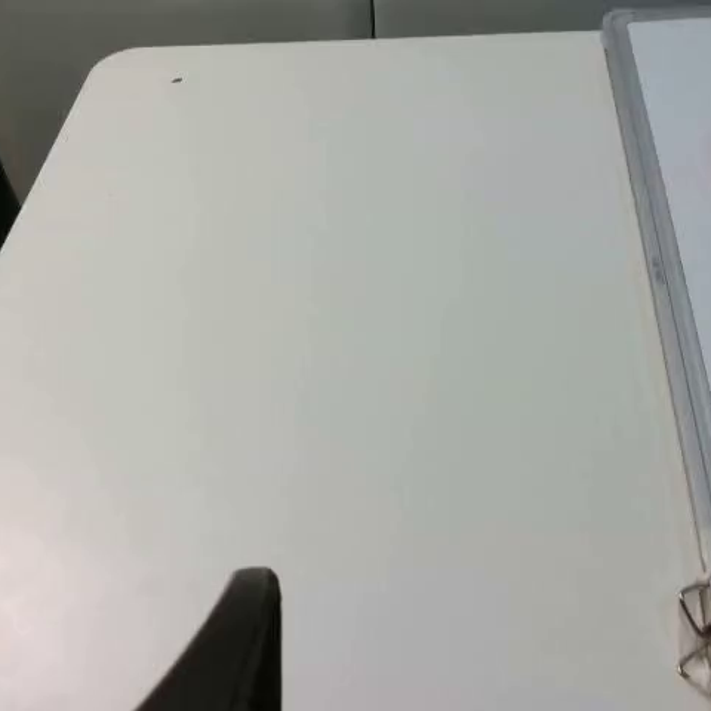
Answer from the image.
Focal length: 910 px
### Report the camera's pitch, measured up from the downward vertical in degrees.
Roughly 42°.

